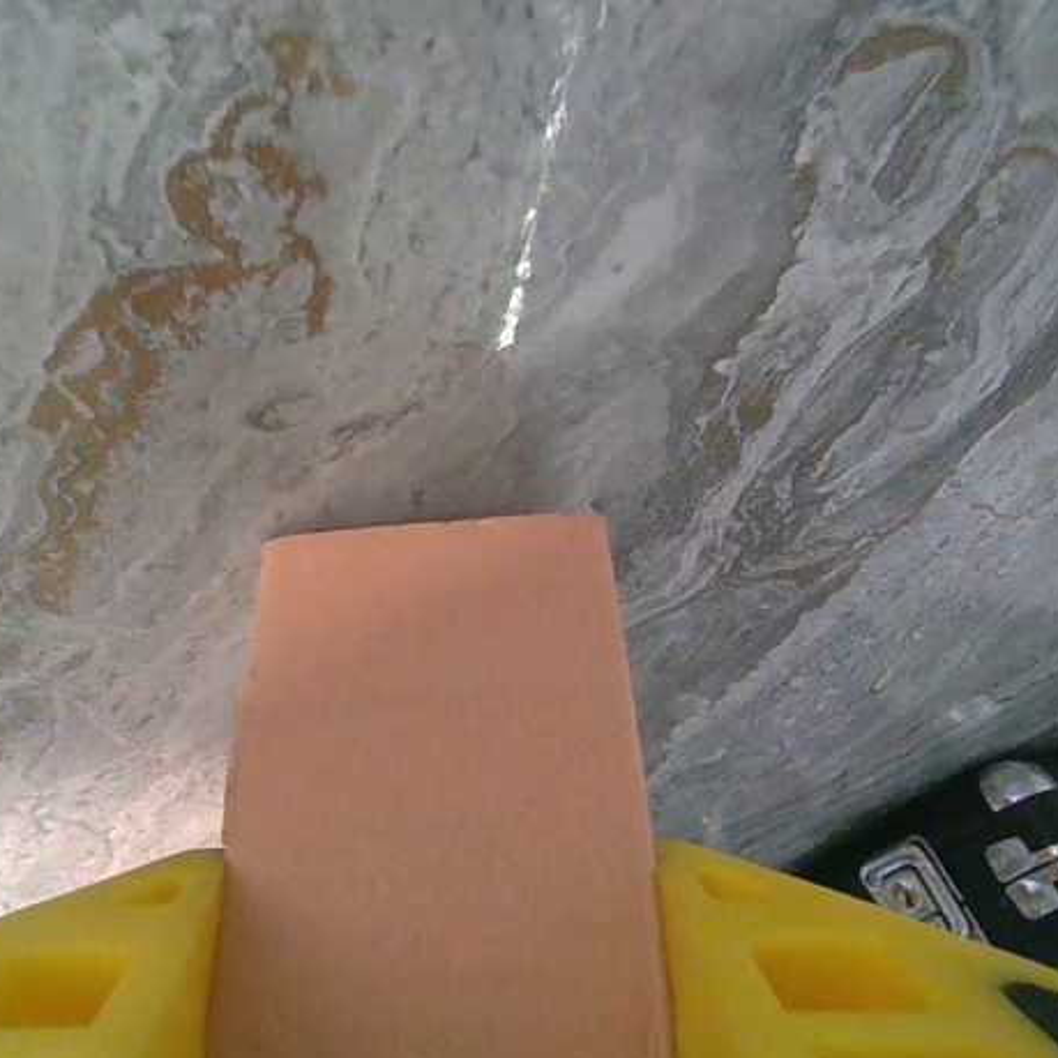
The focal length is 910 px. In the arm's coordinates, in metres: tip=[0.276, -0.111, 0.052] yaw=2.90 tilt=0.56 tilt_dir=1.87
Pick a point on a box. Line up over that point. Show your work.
Box: pixel (432, 805)
Where the gripper would land: (328, 574)
Gap right in the image ≈ 0.001 m
Gap up in the image ≈ 0.013 m, after correcting for the viewing angle (in raw pixels, the point is below the landing spot)
Image right, in the arm's axes = (cos(yaw), sin(yaw)) = (cos(2.90), sin(2.90)) = (-0.971, 0.239)
Image up, in the arm's axes = (-sin(yaw), cos(yaw)) = (-0.239, -0.971)
Move = gap right × image right + gap up × image up = 0.001 × (-0.971, 0.239) + 0.013 × (-0.239, -0.971) = (-0.004, -0.012) m
Target = tip + move = (0.276, -0.111) + (-0.004, -0.012) = (0.272, -0.123) m
Distance to move = √((-0.004)² + (-0.012)²) = 0.013 m
Lined up to begin with (within 0.02 m)? 0.013 < 0.02, so yes
